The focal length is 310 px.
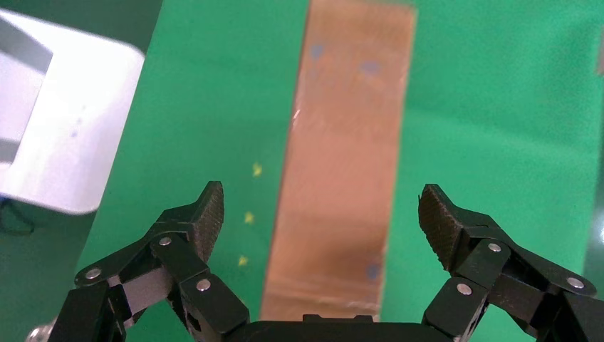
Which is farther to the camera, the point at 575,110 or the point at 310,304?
the point at 575,110

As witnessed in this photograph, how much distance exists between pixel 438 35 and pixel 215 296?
1.393ft

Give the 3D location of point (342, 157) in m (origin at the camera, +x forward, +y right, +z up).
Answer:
(0.159, 0.019, 0.009)

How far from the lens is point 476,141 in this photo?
14.73 inches

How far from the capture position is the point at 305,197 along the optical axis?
0.510ft

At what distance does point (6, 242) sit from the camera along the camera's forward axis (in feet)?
1.289

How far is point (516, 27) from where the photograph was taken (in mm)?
391

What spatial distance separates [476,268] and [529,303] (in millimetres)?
22

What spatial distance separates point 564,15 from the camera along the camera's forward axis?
15.36 inches

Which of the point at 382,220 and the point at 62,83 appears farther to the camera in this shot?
the point at 62,83

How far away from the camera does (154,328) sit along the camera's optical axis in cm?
35.6

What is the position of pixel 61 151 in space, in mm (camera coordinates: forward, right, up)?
(402, -317, 30)

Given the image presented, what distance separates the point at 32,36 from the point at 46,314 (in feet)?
1.213

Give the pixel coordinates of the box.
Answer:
[349, 142]

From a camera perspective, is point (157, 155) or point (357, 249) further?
point (157, 155)

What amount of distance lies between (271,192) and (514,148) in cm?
29.8

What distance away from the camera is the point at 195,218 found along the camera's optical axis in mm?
114

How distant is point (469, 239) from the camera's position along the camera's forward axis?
10.9cm
